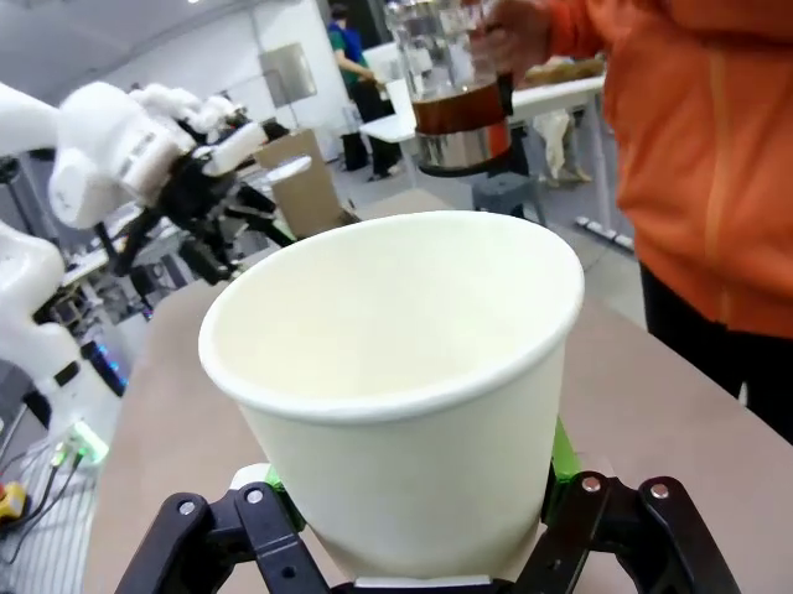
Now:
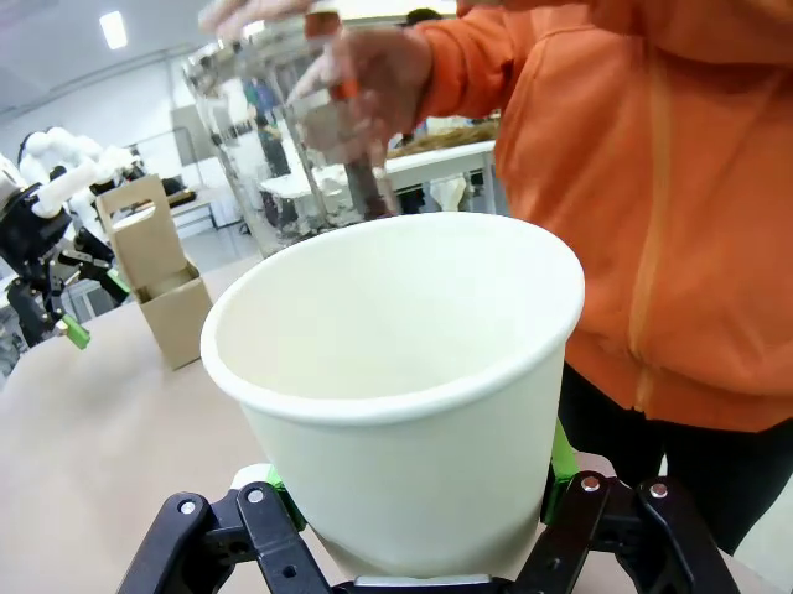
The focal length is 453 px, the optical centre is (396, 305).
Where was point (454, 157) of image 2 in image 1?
[559, 95]
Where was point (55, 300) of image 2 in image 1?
[229, 252]
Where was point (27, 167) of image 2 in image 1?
[129, 125]
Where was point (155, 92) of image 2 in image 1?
[240, 39]
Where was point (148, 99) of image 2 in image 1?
[233, 47]
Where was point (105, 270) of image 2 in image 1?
[271, 221]
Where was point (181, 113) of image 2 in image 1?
[270, 56]
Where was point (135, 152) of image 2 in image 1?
[228, 99]
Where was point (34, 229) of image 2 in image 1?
[204, 188]
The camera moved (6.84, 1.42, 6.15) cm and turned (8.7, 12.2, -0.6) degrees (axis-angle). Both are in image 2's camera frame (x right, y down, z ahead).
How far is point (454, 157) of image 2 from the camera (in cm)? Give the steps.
Same point in image 1: (559, 95)
Lens distortion: too large to triangulate
Depth by eye ≈ 173.7 cm
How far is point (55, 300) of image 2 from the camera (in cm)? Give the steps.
Same point in image 1: (229, 252)
Lens distortion: too large to triangulate
Depth by eye ≈ 36.9 cm
